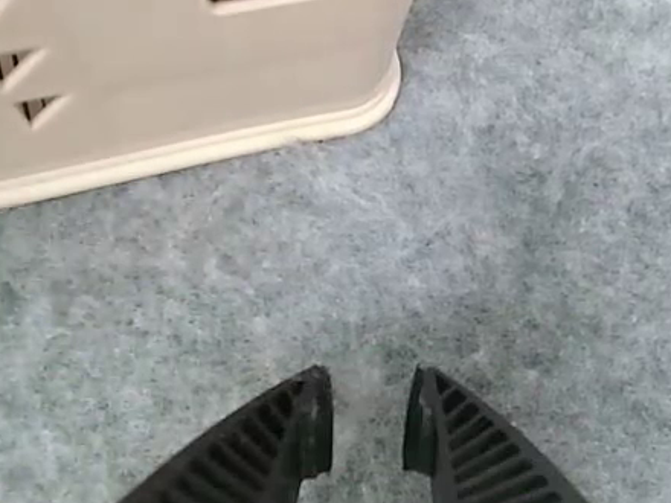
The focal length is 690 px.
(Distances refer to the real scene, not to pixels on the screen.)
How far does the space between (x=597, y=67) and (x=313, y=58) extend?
0.090 metres

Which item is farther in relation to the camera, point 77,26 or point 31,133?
point 31,133

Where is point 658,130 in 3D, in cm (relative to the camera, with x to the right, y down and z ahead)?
(8.8, -3.3, 18.5)

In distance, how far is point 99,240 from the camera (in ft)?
0.535

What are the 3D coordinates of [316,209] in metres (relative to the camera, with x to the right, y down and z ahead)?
(-0.005, -0.010, 0.169)

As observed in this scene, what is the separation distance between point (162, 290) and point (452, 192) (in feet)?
0.243

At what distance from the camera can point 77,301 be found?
158 mm

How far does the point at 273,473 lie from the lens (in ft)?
0.327

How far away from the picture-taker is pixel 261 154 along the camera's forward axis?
17.2cm

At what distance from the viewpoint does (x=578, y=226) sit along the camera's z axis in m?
0.174

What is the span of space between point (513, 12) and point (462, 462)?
13.6 centimetres

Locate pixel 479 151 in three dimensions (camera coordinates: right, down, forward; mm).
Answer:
(37, -26, 178)

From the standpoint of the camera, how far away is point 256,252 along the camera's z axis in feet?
0.540

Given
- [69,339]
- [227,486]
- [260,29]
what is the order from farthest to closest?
[69,339]
[260,29]
[227,486]

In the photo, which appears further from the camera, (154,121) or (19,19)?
(154,121)

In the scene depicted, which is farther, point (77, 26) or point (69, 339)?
point (69, 339)

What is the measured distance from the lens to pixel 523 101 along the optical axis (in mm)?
184

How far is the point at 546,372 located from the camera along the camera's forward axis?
0.162 metres

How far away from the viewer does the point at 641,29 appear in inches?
7.67

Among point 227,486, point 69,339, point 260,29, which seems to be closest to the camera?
point 227,486

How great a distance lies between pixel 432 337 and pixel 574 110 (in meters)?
0.075

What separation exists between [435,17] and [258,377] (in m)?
0.108
